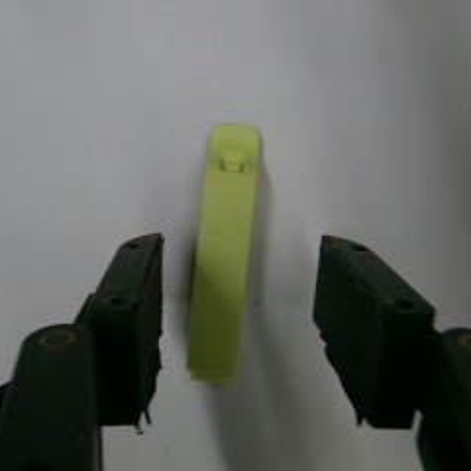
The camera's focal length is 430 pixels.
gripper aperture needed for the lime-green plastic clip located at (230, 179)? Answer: Roughly 13 millimeters.
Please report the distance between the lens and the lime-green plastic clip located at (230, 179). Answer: Roughly 108 millimeters.
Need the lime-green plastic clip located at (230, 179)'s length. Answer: Roughly 67 millimeters.
